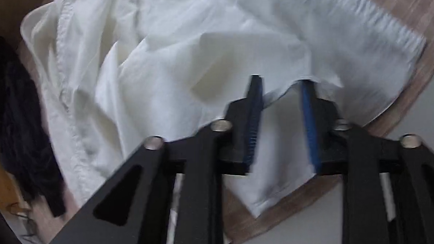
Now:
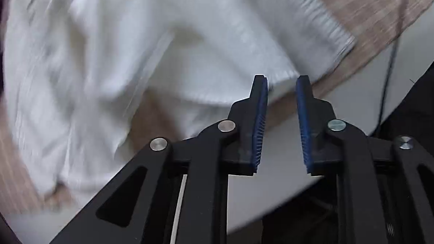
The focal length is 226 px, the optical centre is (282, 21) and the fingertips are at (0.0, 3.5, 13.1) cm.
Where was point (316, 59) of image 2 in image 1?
[388, 75]
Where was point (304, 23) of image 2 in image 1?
[365, 35]
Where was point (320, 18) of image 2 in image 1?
[380, 22]
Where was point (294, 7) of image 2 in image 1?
[348, 18]
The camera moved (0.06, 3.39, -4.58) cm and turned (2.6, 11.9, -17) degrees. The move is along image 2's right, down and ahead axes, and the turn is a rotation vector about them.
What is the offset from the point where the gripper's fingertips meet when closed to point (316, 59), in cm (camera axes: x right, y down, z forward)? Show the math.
In image 1: (388, 75)
Lens distortion: too large to triangulate
Estimated depth ≈ 23.2 cm
Right of the camera = (x - centre x) * depth / focal length = (316 - 282) * 23.2 / 226 = 3.5 cm
Down from the camera = (y - centre y) * depth / focal length = (59 - 21) * 23.2 / 226 = 3.9 cm
Offset = (right, down, depth) - fingertips = (3.5, 3.9, 23.2) - (0.0, 3.5, 13.1) = (3.5, 0.4, 10.1) cm
Between the fingers? no
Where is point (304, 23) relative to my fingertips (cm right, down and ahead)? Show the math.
In image 1: (365, 35)
Lens distortion: small
With the camera's turn undone = (365, 35) rotated by (-2.6, -11.9, 17) degrees = (307, 60)
Shift in y = 60 - 23 = 37 px
Pixels from centre = 60 - 21 = 39 px
Depth = (focal length * move down - pixels from centre * move ahead) / shift = (226 * 3.39 - 39 * (-4.58)) / 37 = (766.14 - (-178.62)) / 37 = 944.76 / 37 = 25.5 cm
Right of the camera = (x - centre x) * depth / focal length = (304 - 282) * 25.5 / 226 = 2.5 cm
Down from the camera = (y - centre y) * depth / focal length = (23 - 21) * 25.5 / 226 = 0.2 cm
Offset = (right, down, depth) - fingertips = (2.5, 0.2, 25.5) - (0.0, 3.5, 13.1) = (2.5, -3.3, 12.4) cm
Between the fingers? no
